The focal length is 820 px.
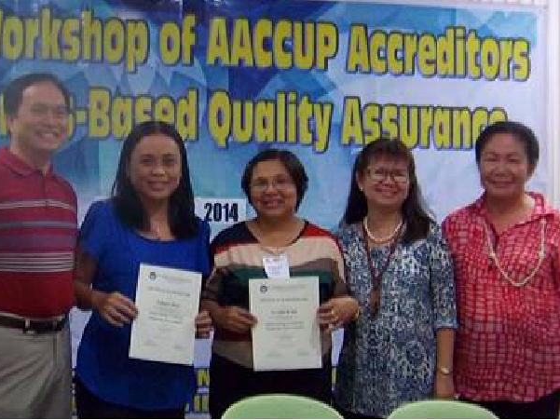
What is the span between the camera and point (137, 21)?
364 centimetres

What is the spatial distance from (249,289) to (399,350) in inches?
23.8

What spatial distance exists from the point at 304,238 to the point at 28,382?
3.90 feet

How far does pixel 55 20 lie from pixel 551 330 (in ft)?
7.94

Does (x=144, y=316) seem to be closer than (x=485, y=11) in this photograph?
Yes

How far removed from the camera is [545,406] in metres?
3.18

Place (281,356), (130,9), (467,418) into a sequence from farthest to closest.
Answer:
(130,9), (281,356), (467,418)

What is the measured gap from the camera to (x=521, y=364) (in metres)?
3.14

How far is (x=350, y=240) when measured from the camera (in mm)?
3201

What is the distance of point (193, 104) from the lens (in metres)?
3.67

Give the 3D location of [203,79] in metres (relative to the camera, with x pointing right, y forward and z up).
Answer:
(-0.34, 3.68, 0.58)

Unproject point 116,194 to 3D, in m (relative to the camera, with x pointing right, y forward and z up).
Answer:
(-0.65, 3.26, 0.06)

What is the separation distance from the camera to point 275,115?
12.3ft

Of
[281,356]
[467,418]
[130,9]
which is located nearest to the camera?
[467,418]

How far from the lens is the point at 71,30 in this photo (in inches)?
141

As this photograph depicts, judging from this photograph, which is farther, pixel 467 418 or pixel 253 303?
pixel 253 303

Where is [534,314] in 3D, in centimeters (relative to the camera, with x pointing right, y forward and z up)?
(97, 314, -40)

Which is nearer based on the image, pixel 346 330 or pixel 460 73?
pixel 346 330

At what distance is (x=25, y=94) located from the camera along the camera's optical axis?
338 centimetres

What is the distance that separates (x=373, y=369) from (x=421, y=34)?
5.42 ft

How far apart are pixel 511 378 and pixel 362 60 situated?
157 cm

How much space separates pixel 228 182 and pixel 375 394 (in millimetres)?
1173

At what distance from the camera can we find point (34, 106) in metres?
3.35
